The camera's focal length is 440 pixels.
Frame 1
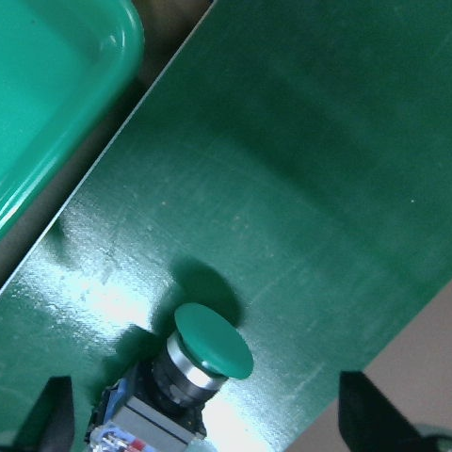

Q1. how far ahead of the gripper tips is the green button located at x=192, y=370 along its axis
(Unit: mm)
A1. 10 millimeters

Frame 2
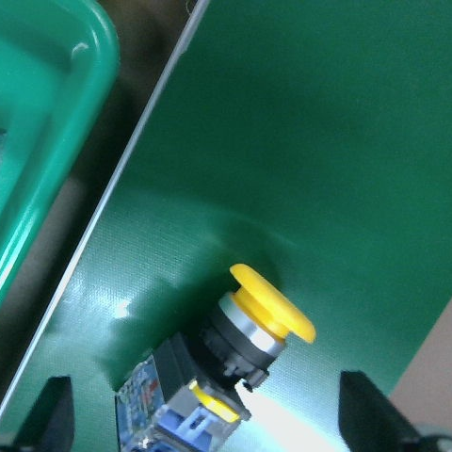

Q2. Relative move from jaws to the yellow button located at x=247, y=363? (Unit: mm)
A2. 16 millimeters to the right, then 10 millimeters up, then 1 millimeter back

